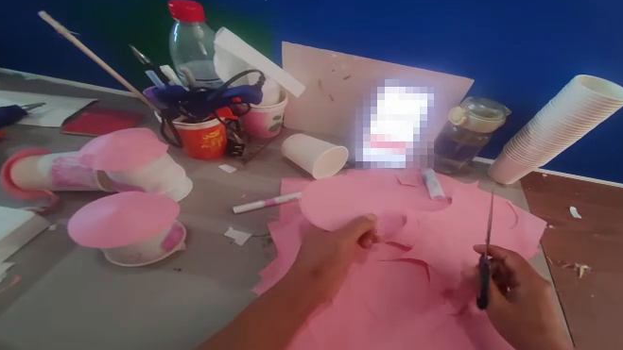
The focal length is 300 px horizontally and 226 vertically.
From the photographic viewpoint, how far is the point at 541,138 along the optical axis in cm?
34.2

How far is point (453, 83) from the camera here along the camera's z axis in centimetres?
36.1

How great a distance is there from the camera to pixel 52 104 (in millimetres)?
539

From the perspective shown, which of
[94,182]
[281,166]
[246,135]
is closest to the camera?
[94,182]

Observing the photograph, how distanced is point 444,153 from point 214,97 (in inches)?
12.42

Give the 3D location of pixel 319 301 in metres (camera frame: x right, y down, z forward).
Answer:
(0.009, 0.146, 0.276)

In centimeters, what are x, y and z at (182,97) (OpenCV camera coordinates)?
(-13.6, -11.3, 36.3)

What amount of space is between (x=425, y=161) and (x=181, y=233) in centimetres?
34.0

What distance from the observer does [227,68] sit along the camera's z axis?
15.21 inches

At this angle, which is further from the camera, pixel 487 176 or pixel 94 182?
pixel 487 176

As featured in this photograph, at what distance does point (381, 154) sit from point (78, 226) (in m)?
0.358

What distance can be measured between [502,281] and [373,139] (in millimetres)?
308

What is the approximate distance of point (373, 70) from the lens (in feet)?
1.240

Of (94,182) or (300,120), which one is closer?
(94,182)

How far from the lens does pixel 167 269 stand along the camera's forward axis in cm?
35.8

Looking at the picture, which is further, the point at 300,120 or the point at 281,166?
the point at 300,120

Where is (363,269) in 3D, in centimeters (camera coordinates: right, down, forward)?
(5.9, 13.9, 33.8)

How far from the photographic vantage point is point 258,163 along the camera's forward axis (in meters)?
0.465

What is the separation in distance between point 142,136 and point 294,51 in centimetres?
22.0

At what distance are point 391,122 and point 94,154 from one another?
35.0 centimetres

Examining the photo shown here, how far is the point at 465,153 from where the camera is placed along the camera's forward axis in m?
0.408

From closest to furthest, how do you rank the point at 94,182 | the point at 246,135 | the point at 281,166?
the point at 94,182 → the point at 281,166 → the point at 246,135

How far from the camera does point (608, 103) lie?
0.880ft
